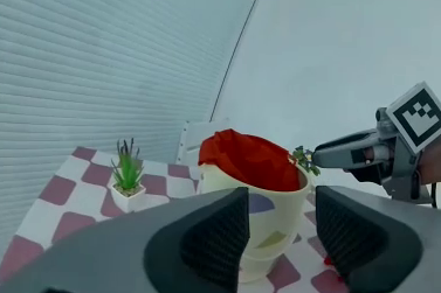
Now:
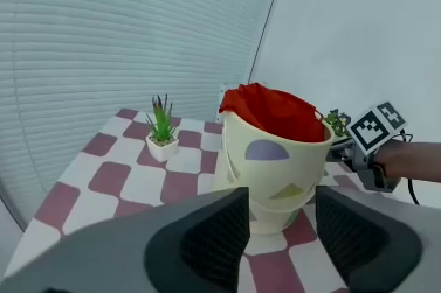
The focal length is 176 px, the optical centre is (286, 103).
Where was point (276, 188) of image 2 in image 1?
[260, 238]
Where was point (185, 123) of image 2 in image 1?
[148, 165]
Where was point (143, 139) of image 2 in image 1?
[104, 185]
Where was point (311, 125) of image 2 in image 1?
[285, 170]
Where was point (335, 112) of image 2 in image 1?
[300, 149]
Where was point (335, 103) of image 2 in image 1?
[297, 138]
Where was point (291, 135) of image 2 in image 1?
[267, 184]
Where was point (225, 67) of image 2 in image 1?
[187, 103]
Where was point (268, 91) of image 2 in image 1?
[241, 136]
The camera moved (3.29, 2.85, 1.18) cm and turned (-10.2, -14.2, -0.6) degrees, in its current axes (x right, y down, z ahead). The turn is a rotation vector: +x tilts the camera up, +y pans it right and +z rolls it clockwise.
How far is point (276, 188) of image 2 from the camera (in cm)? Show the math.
Same point in image 1: (260, 238)
Lens distortion: too large to triangulate
Depth ~ 22.0 cm
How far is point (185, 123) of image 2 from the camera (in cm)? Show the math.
Same point in image 1: (148, 165)
Lens distortion: too large to triangulate
Depth ~ 48.7 cm
